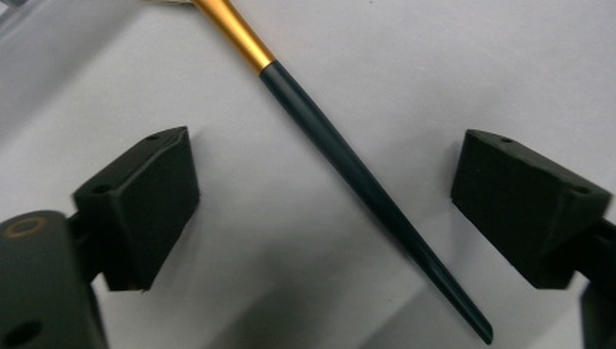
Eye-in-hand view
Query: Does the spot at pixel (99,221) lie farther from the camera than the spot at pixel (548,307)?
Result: no
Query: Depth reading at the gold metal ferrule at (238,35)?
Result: roughly 9.1 centimetres
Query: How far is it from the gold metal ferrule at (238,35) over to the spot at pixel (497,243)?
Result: roughly 8.8 centimetres
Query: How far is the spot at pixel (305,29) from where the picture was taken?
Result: roughly 9.6 centimetres
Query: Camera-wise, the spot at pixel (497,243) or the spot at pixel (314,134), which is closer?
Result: the spot at pixel (497,243)
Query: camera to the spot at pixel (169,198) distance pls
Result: roughly 7.6 centimetres
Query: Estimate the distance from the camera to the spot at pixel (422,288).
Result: roughly 10.1 centimetres
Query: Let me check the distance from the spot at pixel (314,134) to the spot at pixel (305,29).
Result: roughly 3.2 centimetres
